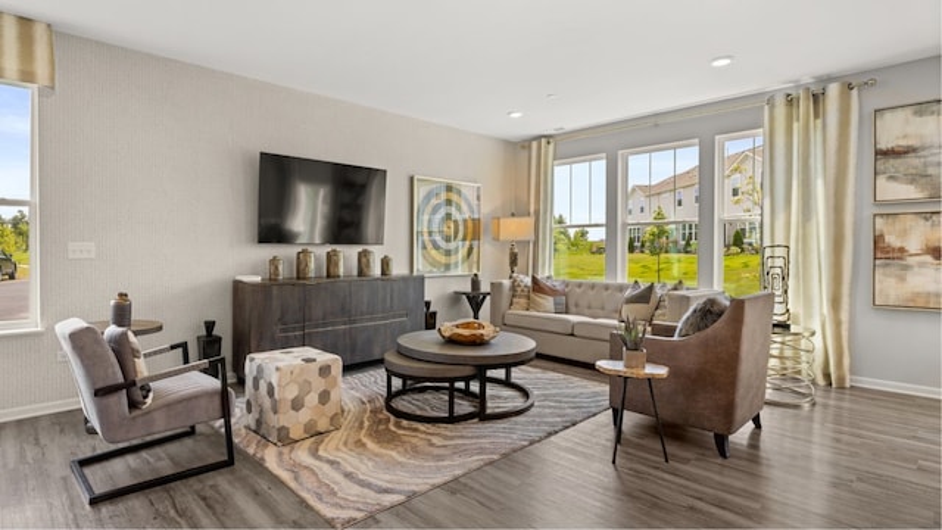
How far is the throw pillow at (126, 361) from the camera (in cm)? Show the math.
Edges: (111, 324), (143, 408)
Actual size ≈ 42.1 cm
Size in the image = √((143 - 111)² + (408 - 324)²) = 90 px
Focal length ≈ 500 px
Depth = focal length × actual size / size in the image = 500 × 42.1 / 90 = 233.9 cm
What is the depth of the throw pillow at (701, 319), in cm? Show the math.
Edges: (674, 336), (727, 297)
Actual size ≈ 39.1 cm
Size in the image = √((727 - 674)² + (336 - 297)²) = 66 px
Depth = focal length × actual size / size in the image = 500 × 39.1 / 66 = 296.2 cm
